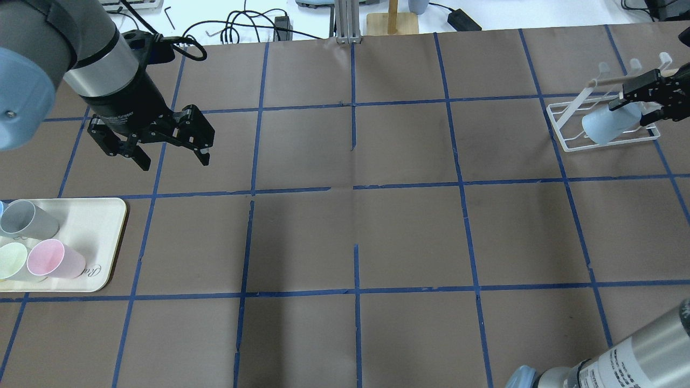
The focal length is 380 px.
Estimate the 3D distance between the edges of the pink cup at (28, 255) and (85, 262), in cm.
10.2
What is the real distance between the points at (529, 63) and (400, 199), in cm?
52.5
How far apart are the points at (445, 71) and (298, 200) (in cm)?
52.5
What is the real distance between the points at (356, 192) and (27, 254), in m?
0.701
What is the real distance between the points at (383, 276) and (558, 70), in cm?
71.8
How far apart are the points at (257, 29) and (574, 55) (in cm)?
91.6
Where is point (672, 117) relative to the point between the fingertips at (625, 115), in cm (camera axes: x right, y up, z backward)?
7.0, -1.1, 3.1
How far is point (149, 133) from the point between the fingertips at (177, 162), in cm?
9.1
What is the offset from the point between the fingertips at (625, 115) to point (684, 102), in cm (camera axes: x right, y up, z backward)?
4.3, 0.5, 8.9
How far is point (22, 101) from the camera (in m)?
0.269
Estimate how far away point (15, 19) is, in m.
0.280
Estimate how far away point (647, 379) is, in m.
0.363
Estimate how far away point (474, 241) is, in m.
0.820
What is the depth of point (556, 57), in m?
1.001
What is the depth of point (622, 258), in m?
0.788
